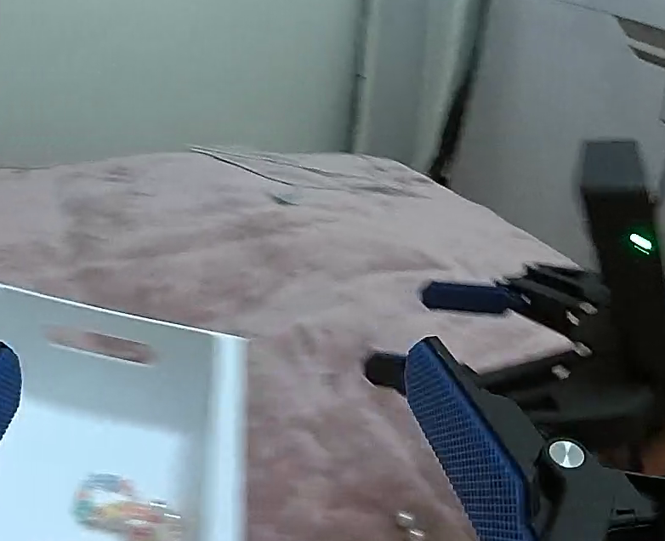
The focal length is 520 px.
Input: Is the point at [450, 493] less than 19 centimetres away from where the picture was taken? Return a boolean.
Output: false
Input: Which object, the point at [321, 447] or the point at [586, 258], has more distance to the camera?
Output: Of the point at [321, 447] and the point at [586, 258], the one with the larger depth is the point at [586, 258].
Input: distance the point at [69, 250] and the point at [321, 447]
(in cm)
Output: Straight-line distance, the point at [69, 250] to the point at [321, 447]: 35.1 centimetres.
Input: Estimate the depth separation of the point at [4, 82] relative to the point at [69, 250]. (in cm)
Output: The depth gap between the point at [69, 250] and the farther point at [4, 82] is 45.7 centimetres.
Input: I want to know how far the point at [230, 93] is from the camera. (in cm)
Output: The depth of the point at [230, 93] is 144.6 centimetres.
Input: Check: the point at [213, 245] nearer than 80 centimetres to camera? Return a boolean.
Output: true
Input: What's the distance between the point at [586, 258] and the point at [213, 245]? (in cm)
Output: The point at [586, 258] and the point at [213, 245] are 162.0 centimetres apart.
